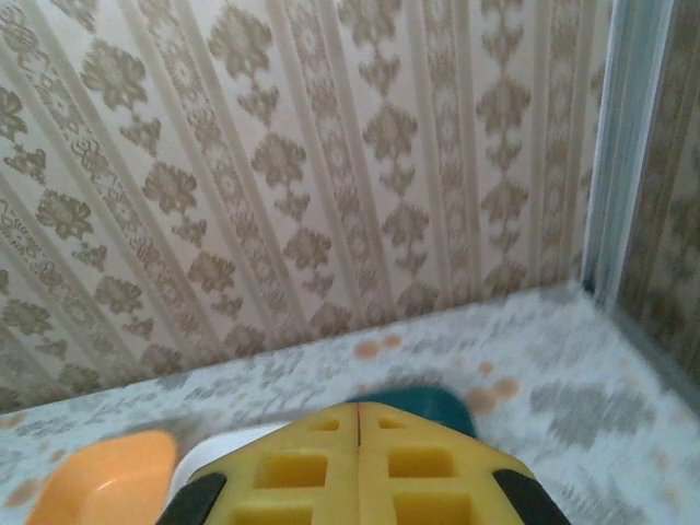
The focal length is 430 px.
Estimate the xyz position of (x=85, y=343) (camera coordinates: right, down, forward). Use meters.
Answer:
(-0.412, 0.126, 0.652)

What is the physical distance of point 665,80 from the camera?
465 mm

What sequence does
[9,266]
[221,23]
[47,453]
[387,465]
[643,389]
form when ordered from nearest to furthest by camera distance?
[387,465] < [221,23] < [643,389] < [9,266] < [47,453]

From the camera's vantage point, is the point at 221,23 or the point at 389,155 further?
the point at 389,155

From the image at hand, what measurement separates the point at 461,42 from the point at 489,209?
22.4 cm

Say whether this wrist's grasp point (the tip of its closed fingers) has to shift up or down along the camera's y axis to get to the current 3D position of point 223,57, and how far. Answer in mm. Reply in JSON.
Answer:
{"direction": "up", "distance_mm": 256}

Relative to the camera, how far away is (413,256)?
63.0 centimetres

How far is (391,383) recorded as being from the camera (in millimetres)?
584

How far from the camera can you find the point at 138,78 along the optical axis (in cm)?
45.9

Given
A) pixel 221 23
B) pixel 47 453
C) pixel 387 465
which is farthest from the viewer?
pixel 47 453

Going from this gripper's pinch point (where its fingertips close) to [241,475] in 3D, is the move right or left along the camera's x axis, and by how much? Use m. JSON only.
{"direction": "left", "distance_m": 0.018}

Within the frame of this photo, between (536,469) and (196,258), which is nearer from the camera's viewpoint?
(536,469)

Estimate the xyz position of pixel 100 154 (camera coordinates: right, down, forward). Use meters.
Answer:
(-0.299, -0.127, 0.499)

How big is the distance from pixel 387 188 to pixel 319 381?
287 millimetres

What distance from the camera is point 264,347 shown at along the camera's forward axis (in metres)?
0.69

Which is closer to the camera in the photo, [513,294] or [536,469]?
[536,469]

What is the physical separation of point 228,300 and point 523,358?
426 mm

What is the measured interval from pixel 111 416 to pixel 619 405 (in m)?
0.70

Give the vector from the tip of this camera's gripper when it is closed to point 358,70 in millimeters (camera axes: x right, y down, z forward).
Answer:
(4, -251, 386)

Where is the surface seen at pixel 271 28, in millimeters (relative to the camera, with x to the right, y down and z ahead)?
(-86, -246, 447)

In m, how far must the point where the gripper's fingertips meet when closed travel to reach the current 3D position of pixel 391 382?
0.51

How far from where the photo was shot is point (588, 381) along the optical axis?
52.2 centimetres

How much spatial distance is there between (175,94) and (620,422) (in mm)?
618

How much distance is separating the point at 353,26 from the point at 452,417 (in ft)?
1.45

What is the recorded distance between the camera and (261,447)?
0.235 ft

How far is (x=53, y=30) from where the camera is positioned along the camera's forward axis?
42.7 centimetres

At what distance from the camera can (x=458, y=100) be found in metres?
0.51
